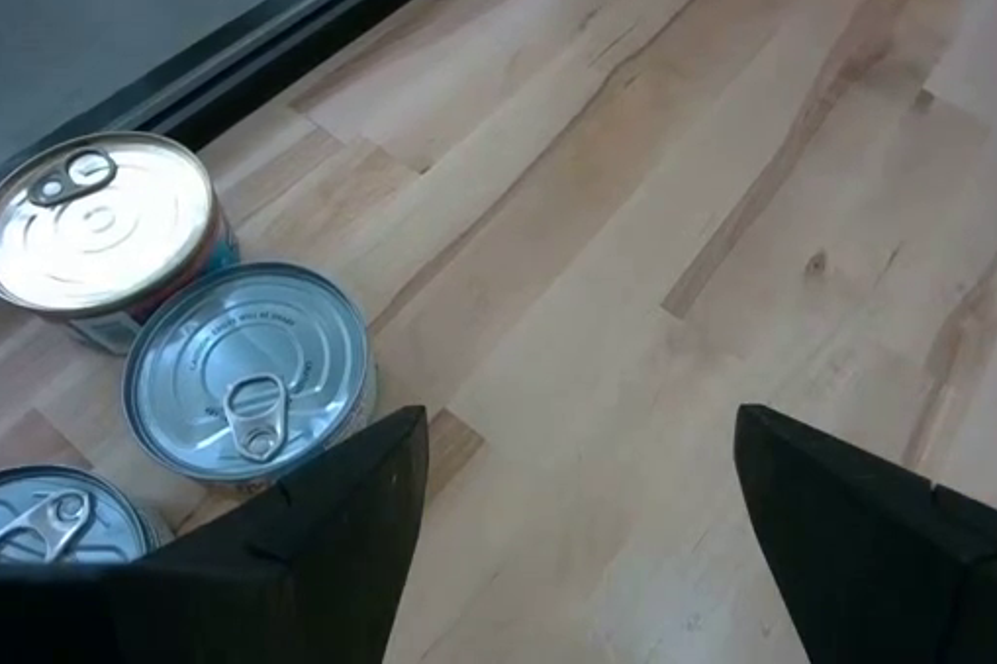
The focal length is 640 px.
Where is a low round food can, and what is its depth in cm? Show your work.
Pixel: (251, 363)
Edge pixels: (140, 439), (356, 307)
Size in the image = √((356 - 140)² + (439 - 307)²) = 253 px
Actual size ≈ 8.4 cm
Depth = focal length · actual size / size in the image = 640 · 8.4 / 253 = 21.2 cm
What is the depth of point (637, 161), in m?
0.326
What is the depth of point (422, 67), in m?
0.351
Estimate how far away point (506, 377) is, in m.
0.265
